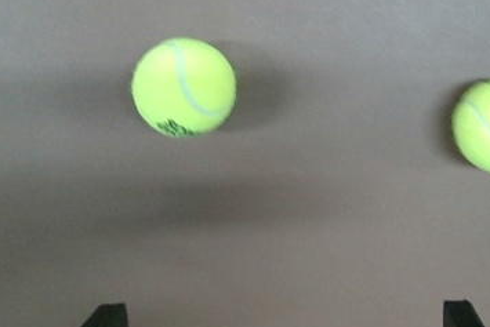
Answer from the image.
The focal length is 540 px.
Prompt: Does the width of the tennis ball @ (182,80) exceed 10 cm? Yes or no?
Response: no

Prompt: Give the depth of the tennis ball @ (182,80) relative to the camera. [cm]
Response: 34.1 cm

